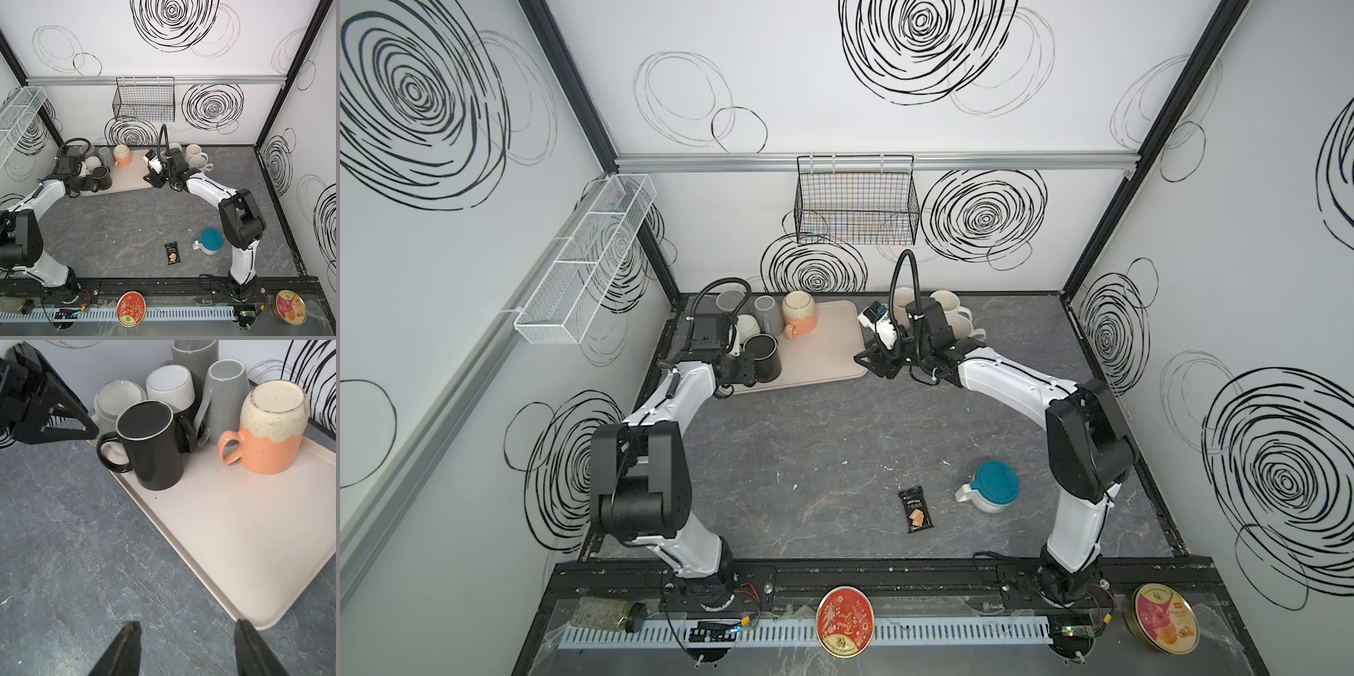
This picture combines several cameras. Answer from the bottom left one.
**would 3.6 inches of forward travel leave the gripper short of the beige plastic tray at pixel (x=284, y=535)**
yep

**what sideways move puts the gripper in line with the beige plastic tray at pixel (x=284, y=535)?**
right 13.1 centimeters

